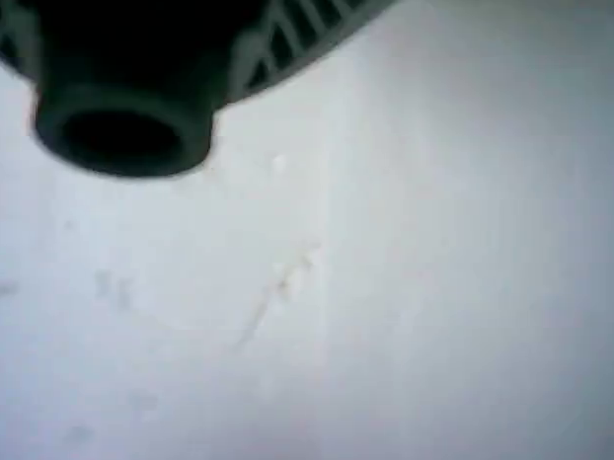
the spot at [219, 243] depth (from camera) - 23 cm.
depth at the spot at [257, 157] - 22 cm.
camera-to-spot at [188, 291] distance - 23 cm.
